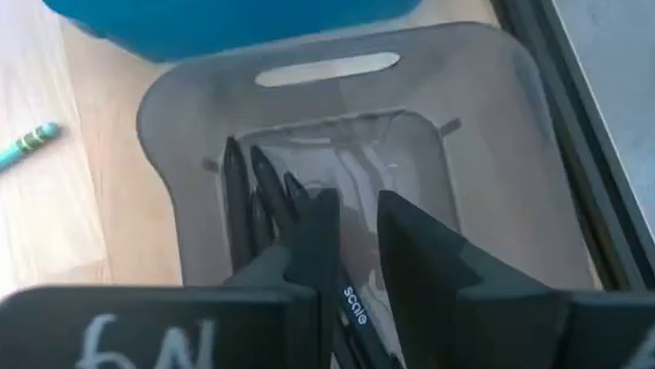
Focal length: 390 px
Question: So if I just push forward from here, do I pass within 40 mm of the pens at x=256, y=203?
Answer: no

Question: Project the fingertip-to-pens at x=256, y=203 vector onto the approach axis: how long is it?
Answer: Measured along the approach axis, the fingertips are short of the pens at x=256, y=203 by 80 mm.

